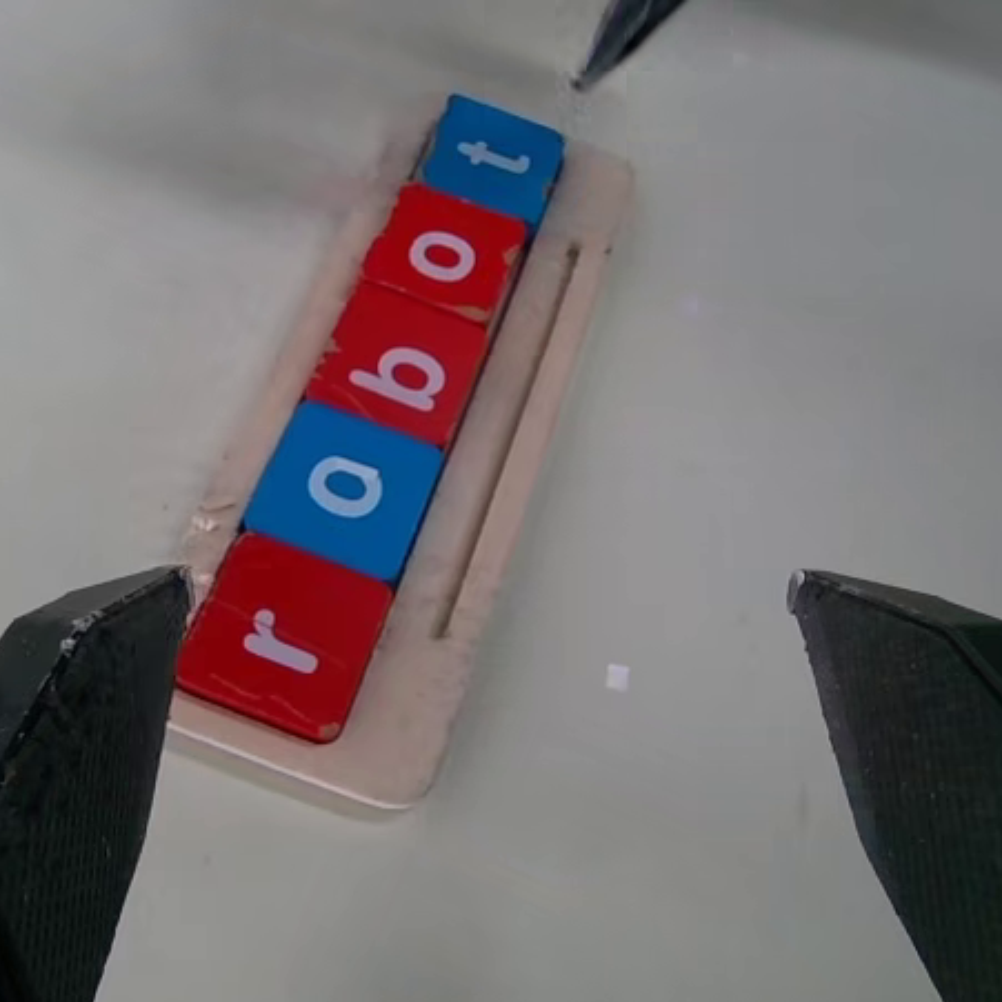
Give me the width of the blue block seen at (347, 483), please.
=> 1.2 inches
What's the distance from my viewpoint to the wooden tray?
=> 6.2 inches
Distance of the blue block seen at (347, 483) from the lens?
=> 6.7 inches
